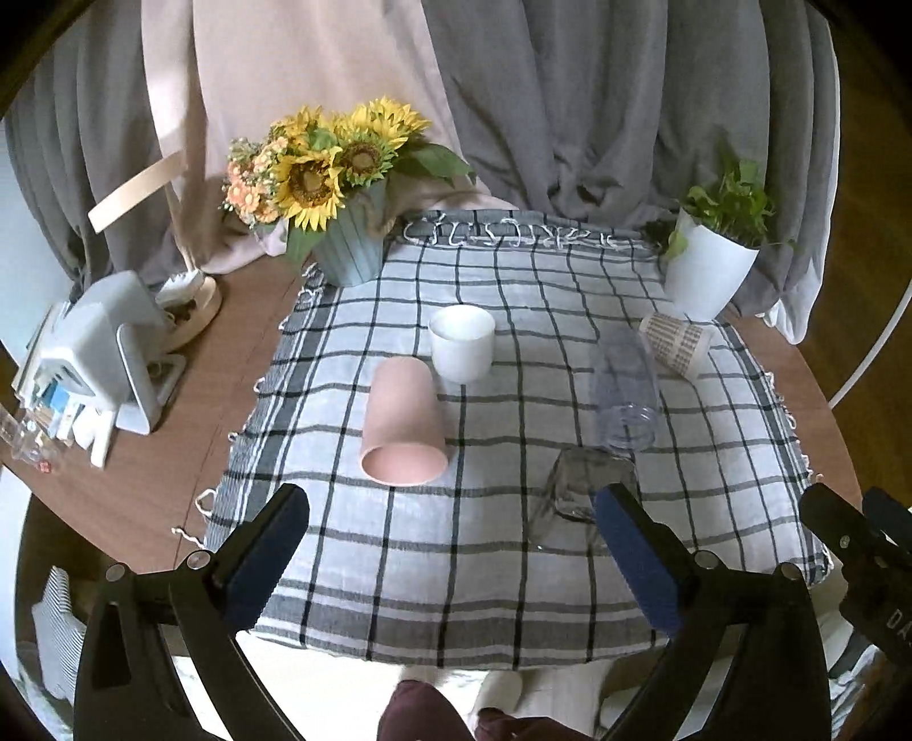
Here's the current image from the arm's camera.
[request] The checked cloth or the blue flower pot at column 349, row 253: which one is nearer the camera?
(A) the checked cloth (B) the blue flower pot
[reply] A
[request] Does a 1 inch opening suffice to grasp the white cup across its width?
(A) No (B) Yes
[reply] A
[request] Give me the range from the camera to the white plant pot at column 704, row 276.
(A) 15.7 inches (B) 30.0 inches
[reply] A
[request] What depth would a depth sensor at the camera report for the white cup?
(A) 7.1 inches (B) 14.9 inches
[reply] B
